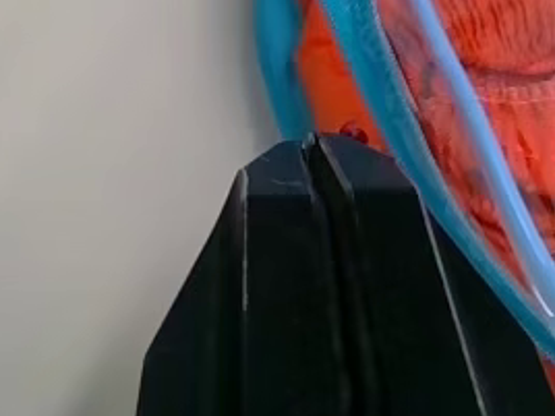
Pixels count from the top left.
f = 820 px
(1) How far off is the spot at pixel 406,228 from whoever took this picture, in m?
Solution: about 0.071 meters
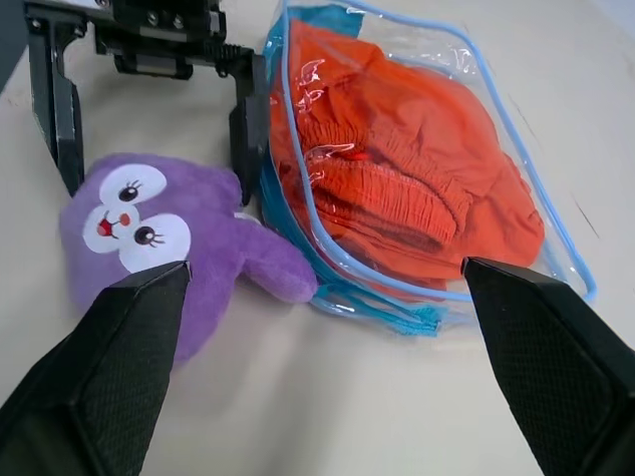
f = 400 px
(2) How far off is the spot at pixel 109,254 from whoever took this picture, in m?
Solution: about 0.158 meters
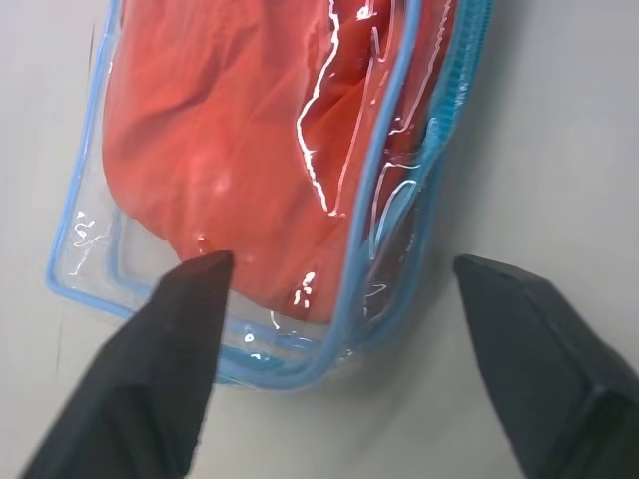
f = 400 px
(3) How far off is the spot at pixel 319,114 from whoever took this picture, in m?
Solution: about 0.106 meters
